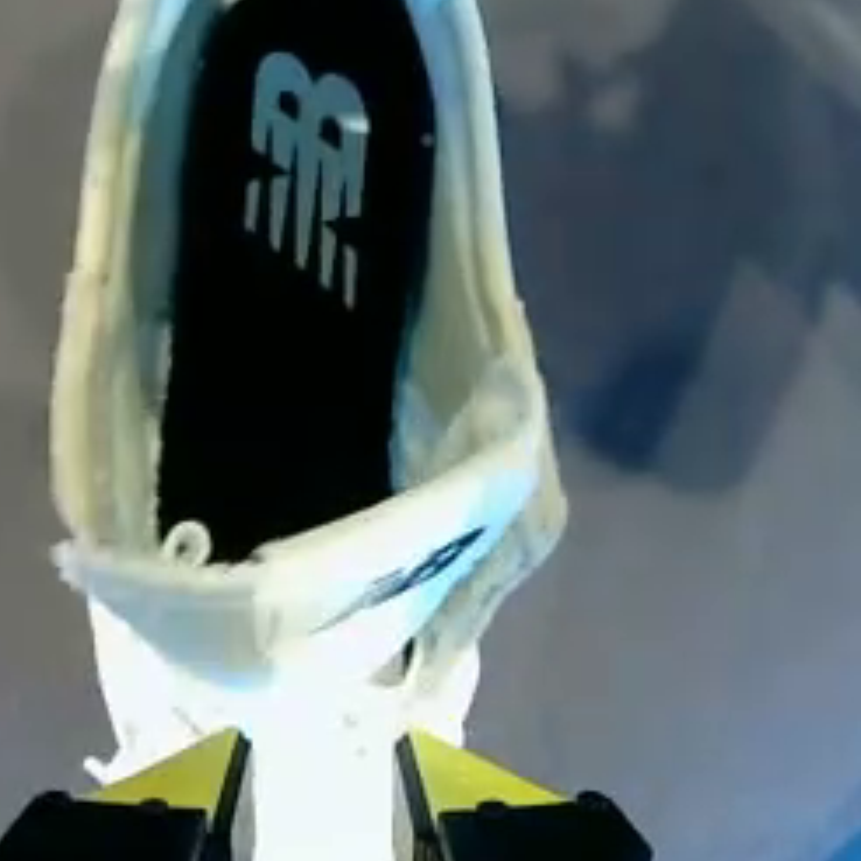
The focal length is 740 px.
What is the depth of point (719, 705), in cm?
26.8
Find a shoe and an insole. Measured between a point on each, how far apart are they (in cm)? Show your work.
Shoe: pixel (236, 211), depth ≈ 16.6 cm
Insole: pixel (306, 187), depth ≈ 16.1 cm
Offset across the image ≈ 1.7 cm
Depth offset = 16.6 - 16.1 = 0.5 cm
Total distance = √(offset across the image² + depth offset²) = √(1.7² + 0.5²) = 1.8 cm
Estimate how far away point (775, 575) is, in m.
0.252
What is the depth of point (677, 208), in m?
0.210
